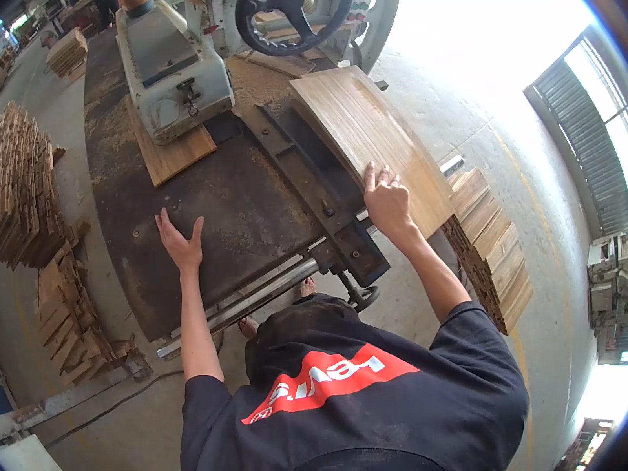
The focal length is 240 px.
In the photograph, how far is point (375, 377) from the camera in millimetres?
234

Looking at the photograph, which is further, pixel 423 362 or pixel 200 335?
pixel 200 335

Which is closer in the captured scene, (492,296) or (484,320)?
(484,320)

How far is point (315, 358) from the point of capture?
0.311 metres

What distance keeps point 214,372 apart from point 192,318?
124mm

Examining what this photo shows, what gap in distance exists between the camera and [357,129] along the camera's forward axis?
54.2 cm

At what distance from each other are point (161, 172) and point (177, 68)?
29.8 cm

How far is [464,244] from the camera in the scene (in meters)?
1.377

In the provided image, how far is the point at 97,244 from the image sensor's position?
1.244 metres

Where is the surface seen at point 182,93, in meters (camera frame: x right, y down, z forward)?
(-0.314, -0.356, 0.455)

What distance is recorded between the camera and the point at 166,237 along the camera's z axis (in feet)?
1.659

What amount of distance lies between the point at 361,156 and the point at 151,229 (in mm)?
576

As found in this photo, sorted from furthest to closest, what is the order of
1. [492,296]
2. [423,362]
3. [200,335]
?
[492,296] > [200,335] > [423,362]

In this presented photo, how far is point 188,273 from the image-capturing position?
490 mm

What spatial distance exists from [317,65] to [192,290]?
879 millimetres

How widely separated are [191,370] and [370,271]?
1.513ft

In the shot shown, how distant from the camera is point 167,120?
1.629 feet

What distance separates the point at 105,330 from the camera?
3.371 feet

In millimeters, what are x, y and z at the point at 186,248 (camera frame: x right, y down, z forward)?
(-289, 29, 497)

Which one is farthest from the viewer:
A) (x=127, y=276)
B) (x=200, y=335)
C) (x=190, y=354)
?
(x=127, y=276)

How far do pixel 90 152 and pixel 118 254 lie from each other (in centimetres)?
44.8

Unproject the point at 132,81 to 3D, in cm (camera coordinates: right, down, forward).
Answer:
(-45.3, -40.5, 39.0)

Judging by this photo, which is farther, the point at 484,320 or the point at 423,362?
the point at 484,320
